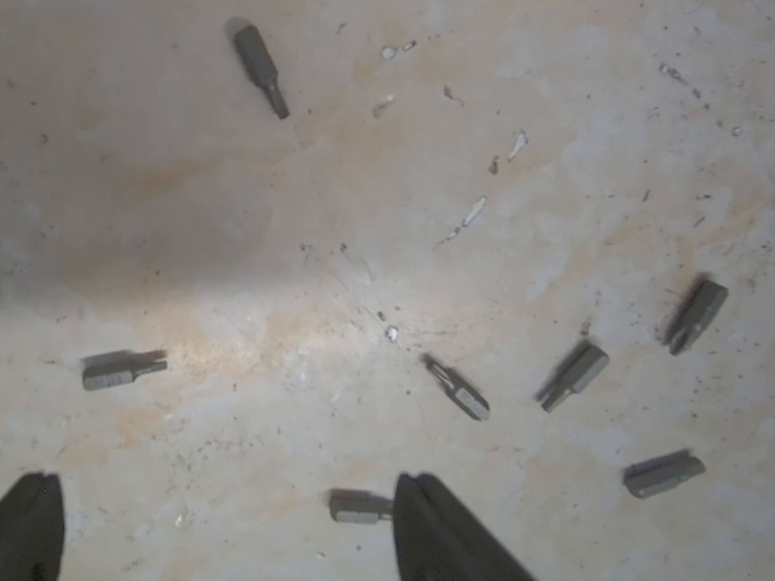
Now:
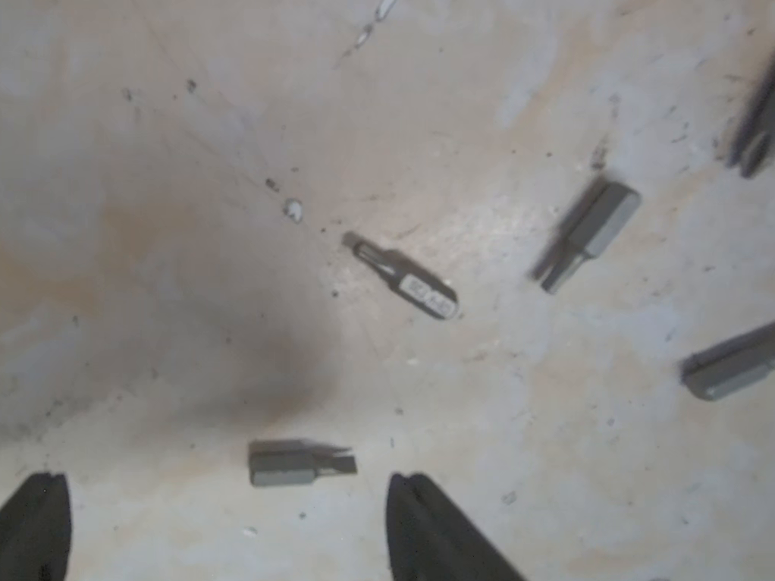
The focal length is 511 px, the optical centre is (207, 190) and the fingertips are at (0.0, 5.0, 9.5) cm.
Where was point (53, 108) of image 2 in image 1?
[254, 248]
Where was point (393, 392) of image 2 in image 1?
[436, 465]
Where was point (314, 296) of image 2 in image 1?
[395, 391]
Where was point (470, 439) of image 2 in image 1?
[482, 506]
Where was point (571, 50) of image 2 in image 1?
[576, 260]
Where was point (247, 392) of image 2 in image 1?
[338, 452]
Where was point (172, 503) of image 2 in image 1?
[270, 527]
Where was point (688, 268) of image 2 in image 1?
[633, 406]
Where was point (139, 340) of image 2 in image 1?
[274, 406]
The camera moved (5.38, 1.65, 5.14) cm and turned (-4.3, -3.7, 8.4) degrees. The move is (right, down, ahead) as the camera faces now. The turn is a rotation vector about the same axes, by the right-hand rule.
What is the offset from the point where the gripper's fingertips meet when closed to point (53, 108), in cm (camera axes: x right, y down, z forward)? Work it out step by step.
In image 1: (254, 248)
Lens distortion: small
Corrected for the turn = (254, 248) rotated by (4.3, 3.7, -8.4) degrees = (292, 200)
Disparity in x = 292 - 53 = 239 px
Pixels from centre = 292 - 207 = 85 px
Depth = (focal length · move right - pixels from centre · move ahead) / disparity = (511 · 5.38 - 85 · 5.14) / 239 = (2749.18 - 436.9) / 239 = 2312.28 / 239 = 9.7 cm
Right of the camera = (x - centre x) · depth / focal length = (53 - 207) · 9.7 / 511 = -2.9 cm
Down from the camera = (y - centre y) · depth / focal length = (108 - 190) · 9.7 / 511 = -1.6 cm
Offset = (right, down, depth) - fingertips = (-2.9, -1.6, 9.7) - (0.0, 5.0, 9.5) = (-2.9, -6.6, 0.2) cm
Between the fingers? no
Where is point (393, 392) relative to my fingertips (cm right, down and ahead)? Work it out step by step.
In image 1: (436, 465)
Lens distortion: small
Corrected for the turn = (436, 465) rotated by (4.3, 3.7, -8.4) degrees = (503, 388)
Disparity in x = 503 - 393 = 110 px
Pixels from centre = 503 - 207 = 296 px
Depth = (focal length · move right - pixels from centre · move ahead) / disparity = (511 · 5.38 - 296 · 5.14) / 110 = (2749.18 - 1521.44) / 110 = 1227.74 / 110 = 11.2 cm
Right of the camera ≈ 4.1 cm
Down from the camera ≈ 4.1 cm
Offset = (right, down, depth) - fingertips = (4.1, 4.1, 11.2) - (0.0, 5.0, 9.5) = (4.1, -0.9, 1.7) cm
Between the fingers? no
